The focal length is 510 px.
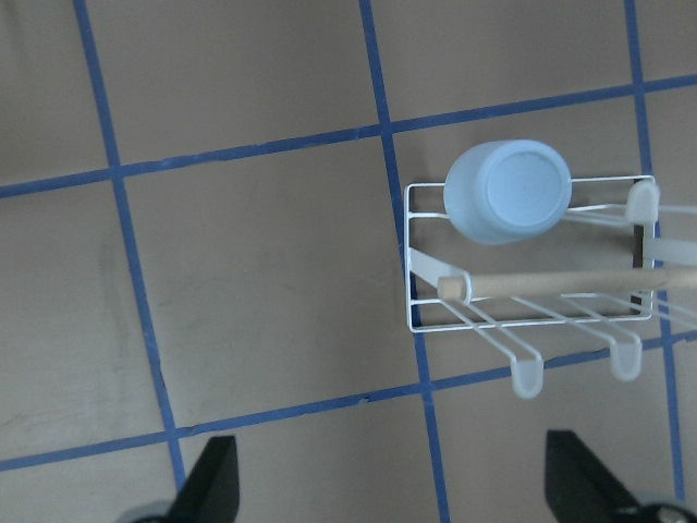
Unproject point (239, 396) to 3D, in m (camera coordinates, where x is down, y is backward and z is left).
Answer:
(0.123, -0.464, 0.102)

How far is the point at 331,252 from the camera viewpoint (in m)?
0.456

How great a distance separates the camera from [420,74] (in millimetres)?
445

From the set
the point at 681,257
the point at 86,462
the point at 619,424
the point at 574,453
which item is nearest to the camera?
the point at 574,453

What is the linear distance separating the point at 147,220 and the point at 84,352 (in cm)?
13.1

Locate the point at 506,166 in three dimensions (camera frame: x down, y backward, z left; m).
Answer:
(-0.056, -0.297, -0.092)

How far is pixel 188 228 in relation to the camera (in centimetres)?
44.5

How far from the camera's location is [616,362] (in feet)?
1.115

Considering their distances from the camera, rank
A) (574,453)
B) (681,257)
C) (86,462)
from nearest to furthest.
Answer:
(574,453), (681,257), (86,462)

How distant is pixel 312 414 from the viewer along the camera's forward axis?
1.545 feet

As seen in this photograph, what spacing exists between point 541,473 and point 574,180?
28.3 centimetres

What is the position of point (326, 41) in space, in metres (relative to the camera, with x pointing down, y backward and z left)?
(-0.189, -0.437, 0.021)

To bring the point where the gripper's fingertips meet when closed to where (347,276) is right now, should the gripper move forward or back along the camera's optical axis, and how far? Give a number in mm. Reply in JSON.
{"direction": "forward", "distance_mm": 299}

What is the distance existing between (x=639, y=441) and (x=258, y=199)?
43.6 cm

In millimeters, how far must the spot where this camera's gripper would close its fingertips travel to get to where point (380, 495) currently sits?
365

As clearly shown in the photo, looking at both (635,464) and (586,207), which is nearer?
(586,207)

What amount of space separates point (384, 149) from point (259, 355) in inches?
8.55

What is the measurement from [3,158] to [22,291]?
115 mm

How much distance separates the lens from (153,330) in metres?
0.453

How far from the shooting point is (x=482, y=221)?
309 mm

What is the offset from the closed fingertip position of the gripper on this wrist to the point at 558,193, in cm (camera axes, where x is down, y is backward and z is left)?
(-9.8, -13.8, -11.0)

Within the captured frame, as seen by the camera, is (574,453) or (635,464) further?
(635,464)

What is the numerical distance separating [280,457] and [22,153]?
0.351m

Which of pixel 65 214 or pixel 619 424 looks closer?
pixel 65 214

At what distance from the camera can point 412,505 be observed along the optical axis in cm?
48.8

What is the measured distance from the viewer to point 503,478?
49.1 centimetres

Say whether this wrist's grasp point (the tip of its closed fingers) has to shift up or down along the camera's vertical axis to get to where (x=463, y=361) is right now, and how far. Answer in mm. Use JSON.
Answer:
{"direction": "down", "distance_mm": 36}
